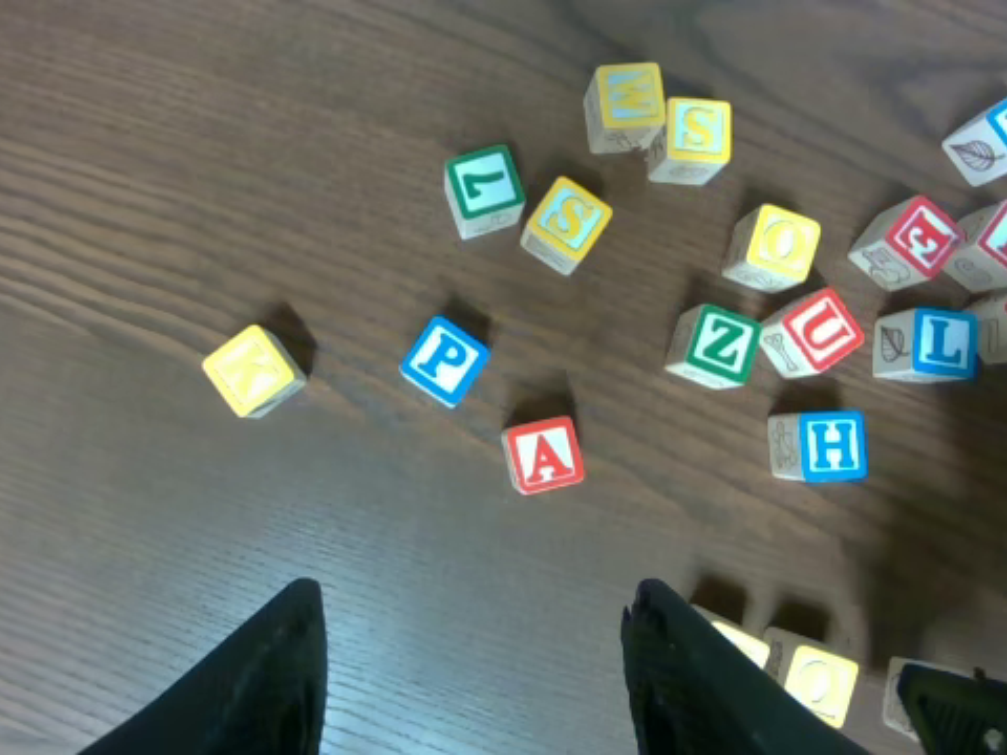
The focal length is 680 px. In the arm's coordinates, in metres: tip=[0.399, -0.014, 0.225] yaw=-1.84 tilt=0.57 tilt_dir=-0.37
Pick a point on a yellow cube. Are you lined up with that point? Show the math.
Yellow cube: pixel (252, 370)
Spot straight below the gripper: (435, 500)
Error right in the image ≈ -0.081 m
Error up in the image ≈ 0.057 m
Image right, in the arm's axes = (cos(yaw), sin(yaw)) = (cos(-1.84), sin(-1.84)) = (-0.266, -0.964)
Image up, in the arm's axes = (-sin(yaw), cos(yaw)) = (0.964, -0.266)
Move = error right × image right + error up × image up = -0.081 × (-0.266, -0.964) + 0.057 × (0.964, -0.266) = (0.076, 0.063) m
Goal = tip + move = (0.399, -0.014) + (0.076, 0.063) = (0.475, 0.049) m
Distance to move = √(0.076² + 0.063²) = 0.099 m
Lined up (within 0.02 m)? 0.099 ≥ 0.02, so no
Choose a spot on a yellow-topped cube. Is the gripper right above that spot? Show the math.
Yellow-topped cube: pixel (626, 101)
Spot straight below the gripper: (435, 500)
Error right in the image ≈ 0.084 m
Error up in the image ≈ 0.186 m
Image right, in the arm's axes = (cos(yaw), sin(yaw)) = (cos(-1.84), sin(-1.84)) = (-0.266, -0.964)
Image up, in the arm's axes = (-sin(yaw), cos(yaw)) = (0.964, -0.266)
Move = error right × image right + error up × image up = 0.084 × (-0.266, -0.964) + 0.186 × (0.964, -0.266) = (0.157, -0.130) m
Goal = tip + move = (0.399, -0.014) + (0.157, -0.130) = (0.556, -0.144) m
Distance to move = √(0.157² + (-0.130)²) = 0.204 m
Lined up (within 0.02 m)? 0.204 ≥ 0.02, so no
